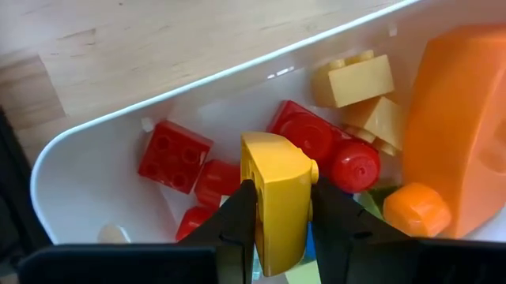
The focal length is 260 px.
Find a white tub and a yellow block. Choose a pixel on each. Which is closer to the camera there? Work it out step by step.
White tub: pixel (92, 193), depth ~ 10.9 cm
Yellow block: pixel (352, 80), depth ~ 12.9 cm
Comparison: 10.9 < 12.9
Closer: white tub
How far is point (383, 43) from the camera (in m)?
0.15
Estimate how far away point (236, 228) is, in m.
0.07
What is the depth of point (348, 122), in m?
0.14
